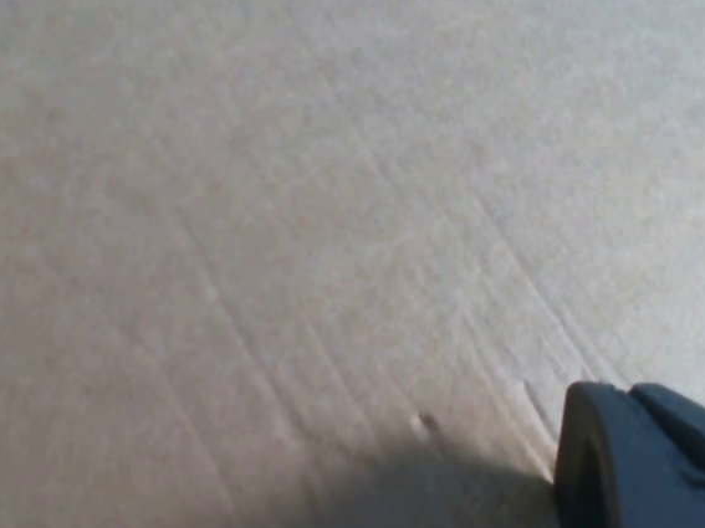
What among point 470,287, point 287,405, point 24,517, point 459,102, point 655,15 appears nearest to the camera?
point 24,517

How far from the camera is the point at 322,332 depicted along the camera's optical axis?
141 mm

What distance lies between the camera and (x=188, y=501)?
0.391 ft

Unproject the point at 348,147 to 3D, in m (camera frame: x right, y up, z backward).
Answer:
(-0.001, 0.026, -0.166)

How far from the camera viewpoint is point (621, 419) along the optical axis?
0.342 ft

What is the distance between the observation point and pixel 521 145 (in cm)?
18.3

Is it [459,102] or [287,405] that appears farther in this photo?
[459,102]

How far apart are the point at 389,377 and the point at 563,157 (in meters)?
0.078

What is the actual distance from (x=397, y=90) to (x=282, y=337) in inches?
2.84

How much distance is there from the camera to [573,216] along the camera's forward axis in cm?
17.6

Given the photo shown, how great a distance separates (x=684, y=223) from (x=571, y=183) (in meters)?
0.030

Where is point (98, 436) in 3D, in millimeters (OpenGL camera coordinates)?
(-40, -28, -120)

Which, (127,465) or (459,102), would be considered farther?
(459,102)

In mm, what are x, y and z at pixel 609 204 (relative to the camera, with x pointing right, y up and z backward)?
(61, 14, -182)

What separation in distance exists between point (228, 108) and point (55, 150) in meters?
0.037

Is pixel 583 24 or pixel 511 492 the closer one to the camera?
pixel 511 492

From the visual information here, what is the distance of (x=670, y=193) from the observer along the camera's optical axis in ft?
0.624

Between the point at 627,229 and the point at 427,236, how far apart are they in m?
0.052

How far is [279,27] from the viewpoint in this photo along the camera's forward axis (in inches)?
7.02

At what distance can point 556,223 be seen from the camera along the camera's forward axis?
0.569ft

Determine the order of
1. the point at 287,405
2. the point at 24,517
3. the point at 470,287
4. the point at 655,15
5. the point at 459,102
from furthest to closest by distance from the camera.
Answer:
1. the point at 655,15
2. the point at 459,102
3. the point at 470,287
4. the point at 287,405
5. the point at 24,517

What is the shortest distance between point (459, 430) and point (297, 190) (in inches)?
2.28

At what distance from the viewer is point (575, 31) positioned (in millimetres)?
211
